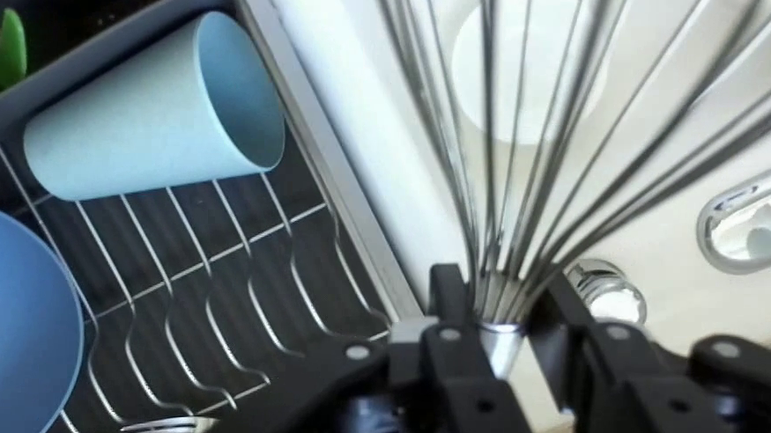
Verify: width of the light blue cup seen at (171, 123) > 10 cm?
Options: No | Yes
No
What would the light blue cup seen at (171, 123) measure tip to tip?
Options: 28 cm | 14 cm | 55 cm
14 cm
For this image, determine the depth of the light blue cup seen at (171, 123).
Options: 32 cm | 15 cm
32 cm
